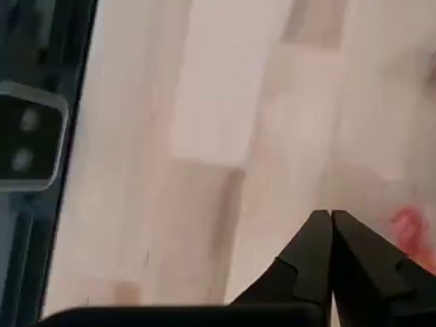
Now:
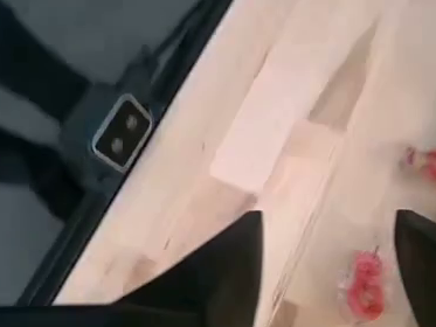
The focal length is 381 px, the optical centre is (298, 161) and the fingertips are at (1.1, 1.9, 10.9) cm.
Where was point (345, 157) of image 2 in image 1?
[349, 85]
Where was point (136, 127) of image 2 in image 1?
[40, 125]
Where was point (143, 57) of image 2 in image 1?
[5, 13]
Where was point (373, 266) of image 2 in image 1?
[416, 227]
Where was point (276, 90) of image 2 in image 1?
[228, 4]
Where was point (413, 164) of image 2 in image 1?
out of view
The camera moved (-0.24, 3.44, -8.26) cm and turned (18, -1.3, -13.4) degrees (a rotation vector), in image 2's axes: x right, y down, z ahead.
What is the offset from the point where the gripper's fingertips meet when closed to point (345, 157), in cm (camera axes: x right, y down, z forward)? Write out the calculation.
Same point in image 1: (349, 85)
Lens distortion: small
Without the rotation = (349, 85) rotated by (-18, 1.3, 13.4) degrees = (360, 220)
Parallax in y = 220 − 157 = 63 px
Pixels from centre = 220 − 161 = 59 px
Depth = (focal length × move down − pixels from centre × move ahead) / parallax = (381 × 3.44 − 59 × (-8.26)) / 63 = (1310.64 − (-487.34)) / 63 = 1797.98 / 63 = 28.5 cm
Right of the camera = (x − centre x) × depth / focal length = (345 − 298) × 28.5 / 381 = 3.5 cm
Down from the camera = (y − centre y) × depth / focal length = (157 − 161) × 28.5 / 381 = -0.3 cm
Offset = (right, down, depth) − fingertips = (3.5, -0.3, 28.5) − (1.1, 1.9, 10.9) = (2.4, -2.2, 17.6) cm
Would closing now pinch that exact spot? no
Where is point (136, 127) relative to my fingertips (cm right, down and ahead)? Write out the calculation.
Same point in image 1: (40, 125)
Lens distortion: small
Without the rotation = (40, 125) rotated by (-18, 1.3, 13.4) degrees = (55, 187)
Parallax in x = 55 − 136 = -81 px
Pixels from centre = 55 − 298 = -243 px
Depth = (focal length × move right − pixels from centre × move ahead) / parallax = (381 × (-0.24) − (-243) × (-8.26)) / (-81) = (-91.44 − 2007.18) / (-81) = -2098.62 / (-81) = 25.9 cm
Right of the camera = (x − centre x) × depth / focal length = (136 − 298) × 25.9 / 381 = -11.0 cm
Down from the camera = (y − centre y) × depth / focal length = (127 − 161) × 25.9 / 381 = -2.3 cm
Offset = (right, down, depth) − fingertips = (-11.0, -2.3, 25.9) − (1.1, 1.9, 10.9) = (-12.1, -4.2, 15.0) cm
Would closing now pinch that exact spot? no
